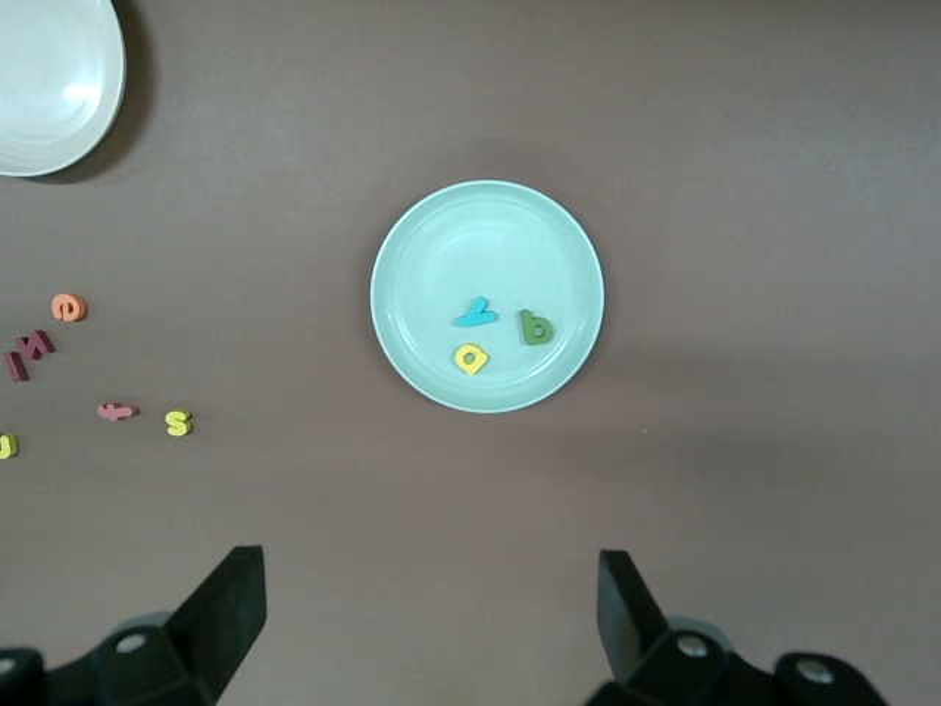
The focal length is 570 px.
the green plate located at (x=485, y=234) left or right of hand = Right
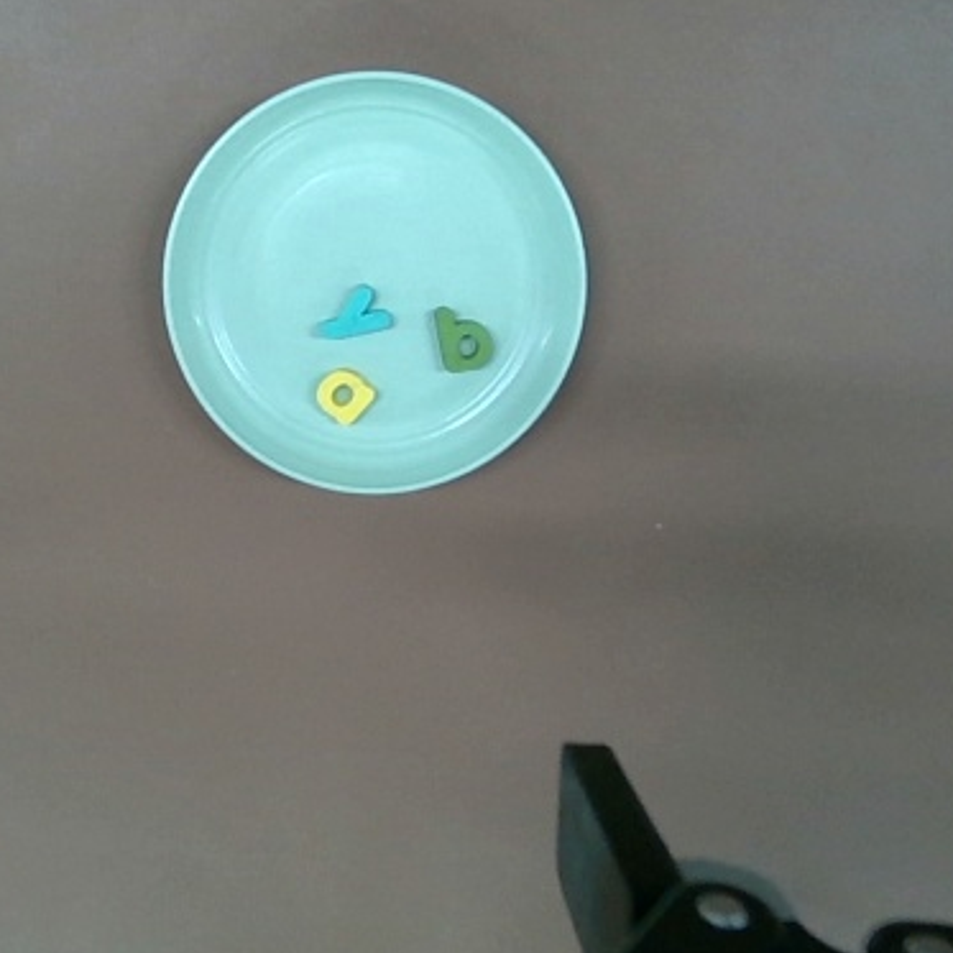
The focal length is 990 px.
the green plate located at (x=374, y=146) left or right of hand = Right
